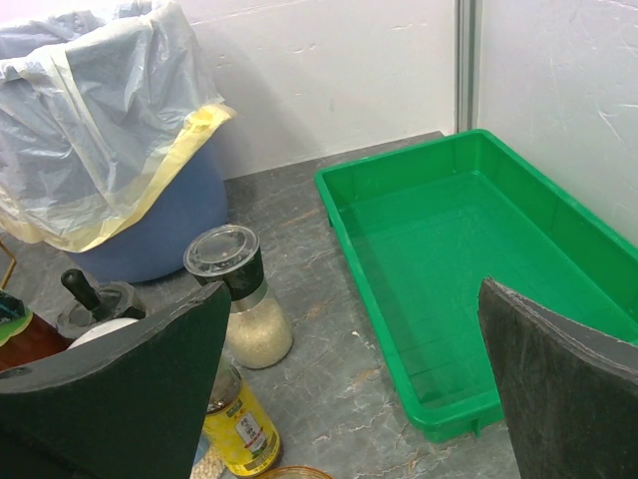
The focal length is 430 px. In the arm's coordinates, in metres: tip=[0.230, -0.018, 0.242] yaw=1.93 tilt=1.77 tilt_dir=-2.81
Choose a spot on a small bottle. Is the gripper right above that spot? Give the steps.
Small bottle: at (238, 428)
Going straight down, the gripper lands: below the picture
Error right in the picture ≈ -0.102 m
Error up in the picture ≈ 0.041 m
Picture right, in the arm's axes = (cos(yaw), sin(yaw)) = (cos(1.93), sin(1.93)) = (-0.352, 0.936)
Picture up, in the arm's axes = (-sin(yaw), cos(yaw)) = (-0.936, -0.352)
Move = error right × picture right + error up × picture up = -0.102 × (-0.352, 0.936) + 0.041 × (-0.936, -0.352) = (-0.002, -0.110) m
Goal = tip + move = (0.230, -0.018) + (-0.002, -0.110) = (0.228, -0.128) m
Distance to move = √((-0.002)² + (-0.110)²) = 0.110 m
Lined up (within 0.02 m)? 0.110 ≥ 0.02, so no
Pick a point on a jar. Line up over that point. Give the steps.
Jar: at (224, 259)
Going straight down, the gripper lands: below the picture
Error right in the picture ≈ -0.119 m
Error up in the picture ≈ 0.150 m
Picture right, in the arm's axes = (cos(yaw), sin(yaw)) = (cos(1.93), sin(1.93)) = (-0.352, 0.936)
Picture up, in the arm's axes = (-sin(yaw), cos(yaw)) = (-0.936, -0.352)
Move = error right × picture right + error up × picture up = -0.119 × (-0.352, 0.936) + 0.150 × (-0.936, -0.352) = (-0.099, -0.164) m
Goal = tip + move = (0.230, -0.018) + (-0.099, -0.164) = (0.131, -0.182) m
Distance to move = √((-0.099)² + (-0.164)²) = 0.192 m
Lined up already (within 0.02 m)? 0.192 ≥ 0.02, so no
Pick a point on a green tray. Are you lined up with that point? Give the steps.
Green tray: at (450, 217)
Going straight down, the gripper lands: below the picture
Error right in the picture ≈ 0.088 m
Error up in the picture ≈ 0.341 m
Picture right, in the arm's axes = (cos(yaw), sin(yaw)) = (cos(1.93), sin(1.93)) = (-0.352, 0.936)
Picture up, in the arm's axes = (-sin(yaw), cos(yaw)) = (-0.936, -0.352)
Move = error right × picture right + error up × picture up = 0.088 × (-0.352, 0.936) + 0.341 × (-0.936, -0.352) = (-0.350, -0.038) m
Goal = tip + move = (0.230, -0.018) + (-0.350, -0.038) = (-0.120, -0.056) m
Distance to move = √((-0.350)² + (-0.038)²) = 0.352 m
Lined up (within 0.02 m)? 0.352 ≥ 0.02, so no
